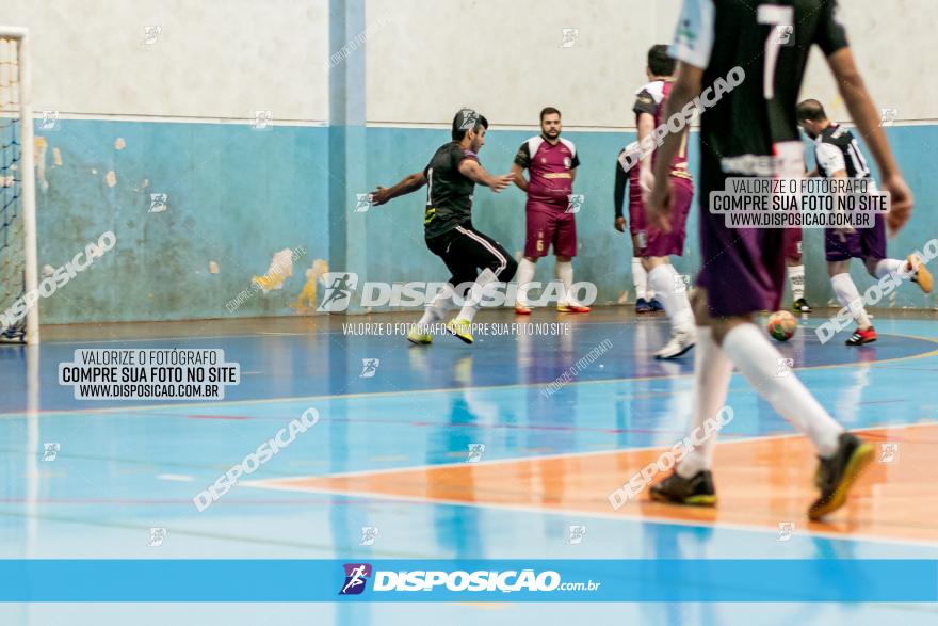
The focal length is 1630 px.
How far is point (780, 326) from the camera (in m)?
14.13
